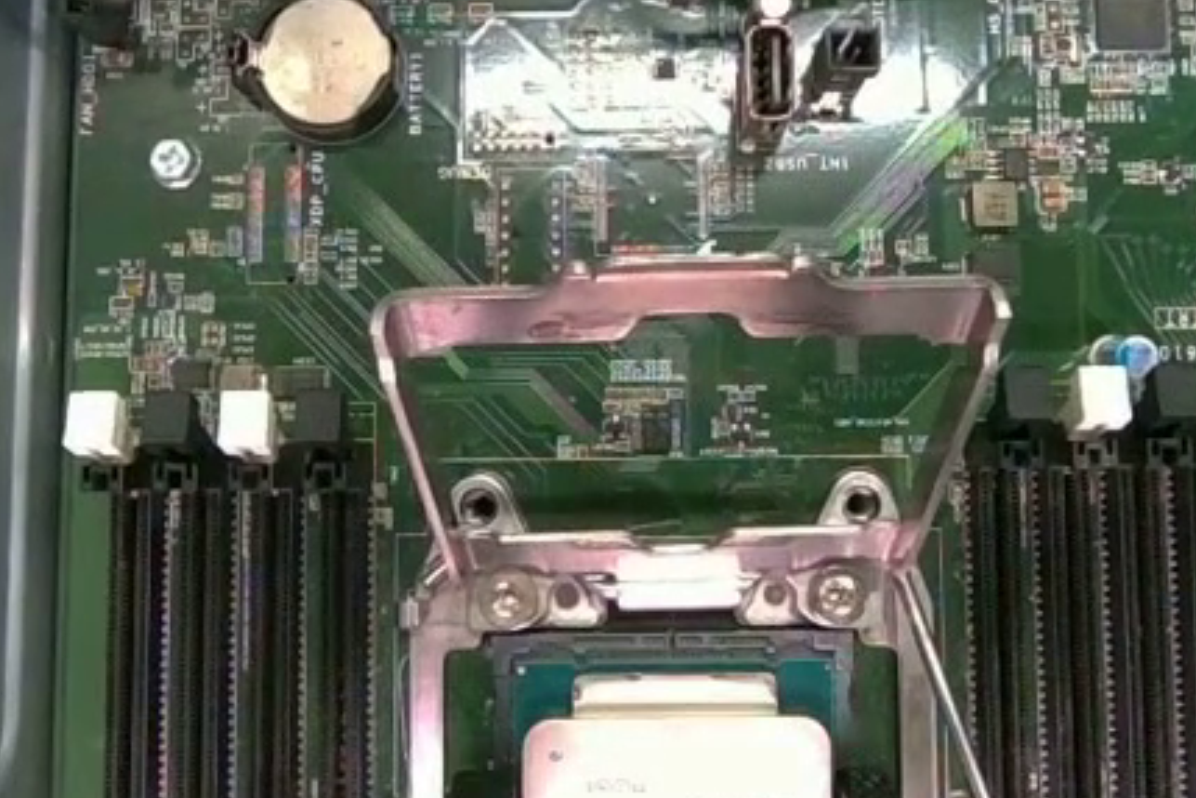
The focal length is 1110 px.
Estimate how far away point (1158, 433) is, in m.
0.151
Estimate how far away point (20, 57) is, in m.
0.159
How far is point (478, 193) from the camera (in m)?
0.167
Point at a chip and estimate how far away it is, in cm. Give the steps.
Pixel: (1130, 9)
Edge pixels: (1094, 13), (1169, 13)
Span in the image = 1169 - 1094 = 75 px
Real span ≈ 1.2 cm
Depth = focal length * real span / span in the image = 1110 * 1.2 / 75 = 17.8 cm
